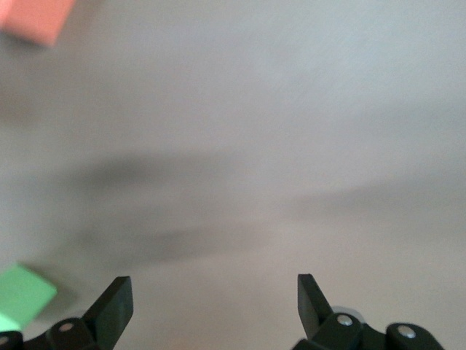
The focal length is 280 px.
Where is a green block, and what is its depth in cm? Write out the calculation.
Pixel: (26, 293)
Edge pixels: (28, 269), (28, 324)
Size in pixels = 324 - 269 = 55 px
Actual size ≈ 6.5 cm
Distance = focal length * actual size / size in pixels = 280 * 6.5 / 55 = 33.1 cm
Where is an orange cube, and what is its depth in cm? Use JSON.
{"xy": [36, 21], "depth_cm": 24.9}
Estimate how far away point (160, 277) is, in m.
0.334
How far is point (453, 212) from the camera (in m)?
0.309
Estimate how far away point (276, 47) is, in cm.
27.3
